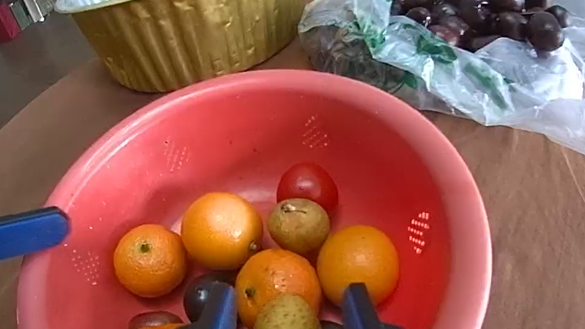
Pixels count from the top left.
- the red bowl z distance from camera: 20.7 centimeters
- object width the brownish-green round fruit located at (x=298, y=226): 2.6 centimeters
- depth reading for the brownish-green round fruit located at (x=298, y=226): 15.9 centimeters
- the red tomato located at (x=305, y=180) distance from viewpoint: 18.2 centimeters
